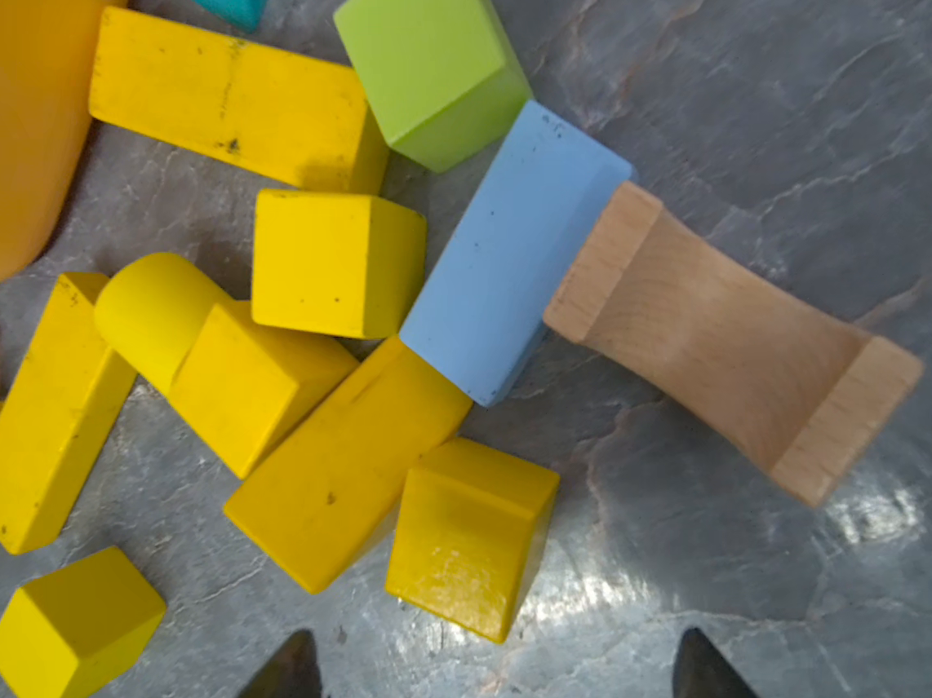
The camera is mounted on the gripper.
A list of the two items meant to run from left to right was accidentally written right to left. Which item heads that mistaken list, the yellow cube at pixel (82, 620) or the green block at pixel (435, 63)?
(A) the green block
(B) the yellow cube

A

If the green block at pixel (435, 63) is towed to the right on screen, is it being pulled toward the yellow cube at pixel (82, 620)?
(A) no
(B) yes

A

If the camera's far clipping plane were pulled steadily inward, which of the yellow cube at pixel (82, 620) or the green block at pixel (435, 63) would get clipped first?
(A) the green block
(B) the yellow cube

B

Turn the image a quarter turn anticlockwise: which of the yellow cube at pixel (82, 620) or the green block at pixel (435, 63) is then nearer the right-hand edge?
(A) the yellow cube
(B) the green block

A

